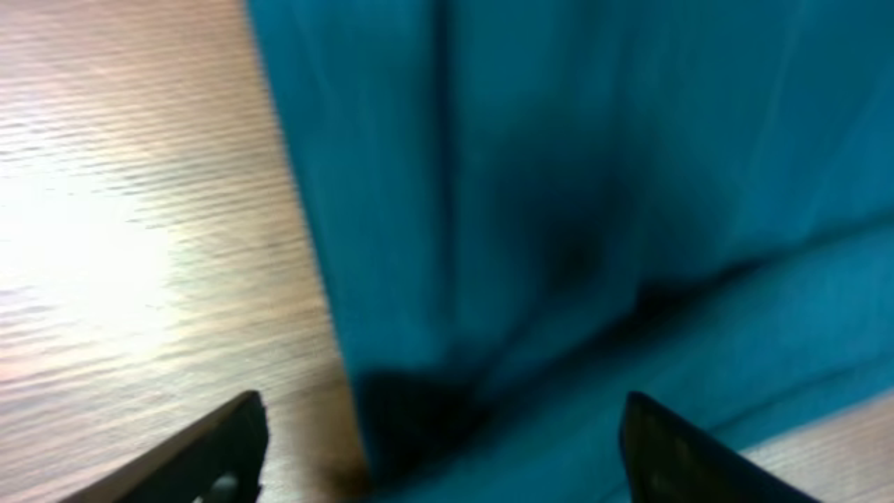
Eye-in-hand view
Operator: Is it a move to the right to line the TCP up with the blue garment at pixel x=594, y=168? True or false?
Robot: True
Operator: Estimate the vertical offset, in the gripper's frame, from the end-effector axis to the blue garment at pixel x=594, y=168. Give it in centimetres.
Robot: up 3.0
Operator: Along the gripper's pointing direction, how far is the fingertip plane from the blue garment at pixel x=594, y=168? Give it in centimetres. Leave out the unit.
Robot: 8.0
